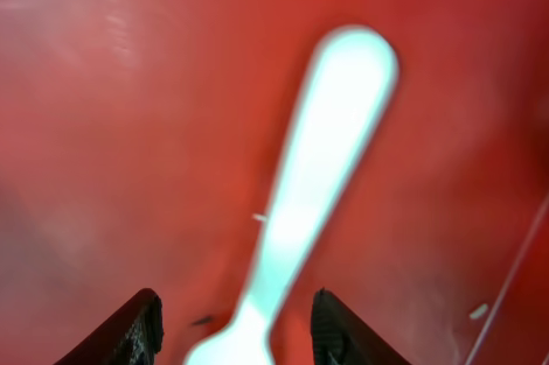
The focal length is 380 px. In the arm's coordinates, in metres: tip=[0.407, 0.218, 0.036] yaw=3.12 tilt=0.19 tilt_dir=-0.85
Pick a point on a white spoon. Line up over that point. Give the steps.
White spoon: at (351, 77)
Going straight down, the gripper lands at: (250, 234)
Gap right in the image ≈ 0.030 m
Gap up in the image ≈ 0.054 m
Image right, in the arm's axes = (cos(yaw), sin(yaw)) = (cos(3.12), sin(3.12)) = (-1.000, 0.022)
Image up, in the arm's axes = (-sin(yaw), cos(yaw)) = (-0.022, -1.000)
Move = gap right · image right + gap up · image up = 0.030 · (-1.000, 0.022) + 0.054 · (-0.022, -1.000) = (-0.031, -0.053) m
Target = tip + move = (0.407, 0.218) + (-0.031, -0.053) = (0.376, 0.165) m
Distance to move = √((-0.031)² + (-0.053)²) = 0.061 m
Lined up already (within 0.02 m)? 0.061 ≥ 0.02, so no
